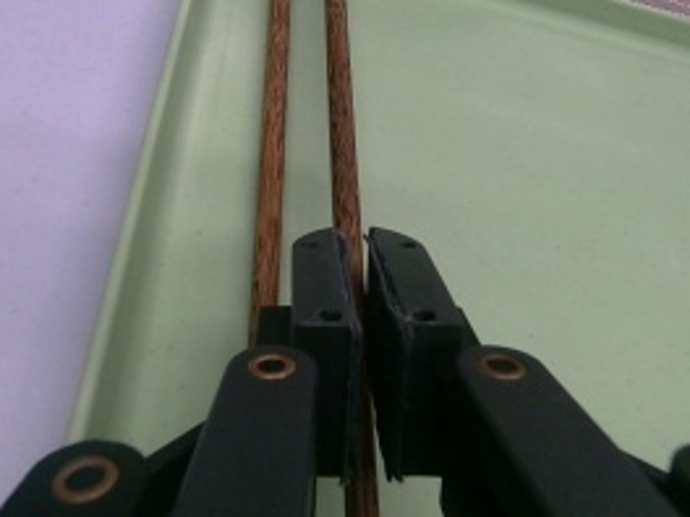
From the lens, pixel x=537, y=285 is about 15.3 cm away.
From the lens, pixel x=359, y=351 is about 7.9 cm away.
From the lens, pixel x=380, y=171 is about 15.8 cm away.
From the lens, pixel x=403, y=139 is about 16.9 cm away.
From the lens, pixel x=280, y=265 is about 13.1 cm away.
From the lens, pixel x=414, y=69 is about 19.0 cm away.
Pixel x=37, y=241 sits 11.6 cm from the camera.
